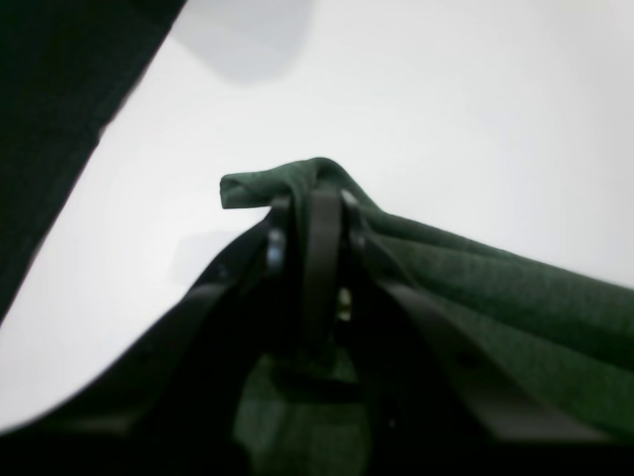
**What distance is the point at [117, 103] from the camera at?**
207 millimetres.

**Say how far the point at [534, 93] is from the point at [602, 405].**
203 millimetres.

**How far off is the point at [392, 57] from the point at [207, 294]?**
232 millimetres.

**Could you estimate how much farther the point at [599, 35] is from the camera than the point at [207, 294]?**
212 millimetres.

